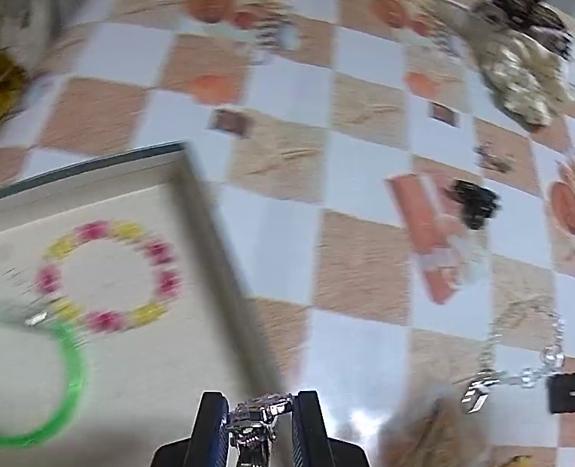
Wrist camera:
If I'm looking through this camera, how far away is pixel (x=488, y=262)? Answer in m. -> 0.304
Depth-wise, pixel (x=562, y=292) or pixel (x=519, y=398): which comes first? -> pixel (x=519, y=398)
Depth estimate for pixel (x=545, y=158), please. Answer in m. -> 0.373
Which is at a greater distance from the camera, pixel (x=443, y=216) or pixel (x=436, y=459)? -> pixel (x=443, y=216)
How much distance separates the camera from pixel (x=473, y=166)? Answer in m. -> 0.342
